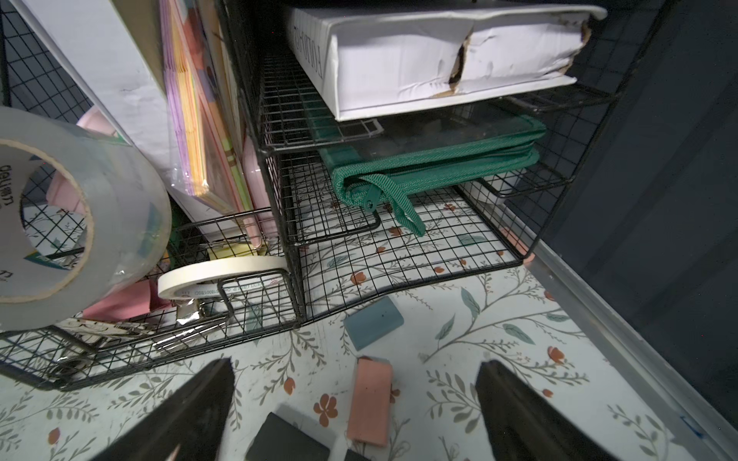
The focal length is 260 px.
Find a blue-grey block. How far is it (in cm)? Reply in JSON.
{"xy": [373, 323], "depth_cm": 20.9}
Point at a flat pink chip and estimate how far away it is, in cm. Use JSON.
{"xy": [369, 399], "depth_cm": 17.0}
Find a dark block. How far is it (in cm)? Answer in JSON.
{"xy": [284, 438], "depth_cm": 15.7}
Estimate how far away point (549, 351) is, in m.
0.196
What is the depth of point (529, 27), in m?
0.142
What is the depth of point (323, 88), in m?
0.146
